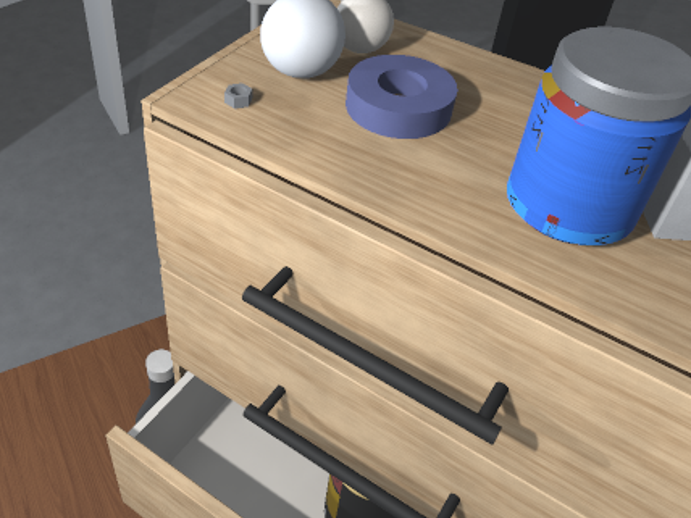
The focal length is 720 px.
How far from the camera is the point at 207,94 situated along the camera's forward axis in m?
0.463

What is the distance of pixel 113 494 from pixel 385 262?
2.354ft

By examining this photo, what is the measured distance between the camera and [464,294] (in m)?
0.382

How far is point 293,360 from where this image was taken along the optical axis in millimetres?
515

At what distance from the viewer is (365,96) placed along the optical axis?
443 millimetres

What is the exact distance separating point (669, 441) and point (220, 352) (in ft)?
1.071

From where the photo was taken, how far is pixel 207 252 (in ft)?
1.618

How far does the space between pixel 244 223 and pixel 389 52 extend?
176 mm

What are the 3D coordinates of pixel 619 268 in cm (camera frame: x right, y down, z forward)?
(14.1, 0.4, 38.4)

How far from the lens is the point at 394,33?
21.30 inches

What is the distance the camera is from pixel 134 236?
213.9cm

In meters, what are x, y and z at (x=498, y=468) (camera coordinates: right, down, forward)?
(0.093, 0.128, 0.458)

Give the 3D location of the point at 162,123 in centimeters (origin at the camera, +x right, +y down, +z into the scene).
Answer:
(-11.9, -8.8, 45.2)

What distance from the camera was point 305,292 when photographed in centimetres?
45.8

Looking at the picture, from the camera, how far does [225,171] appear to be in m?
0.429
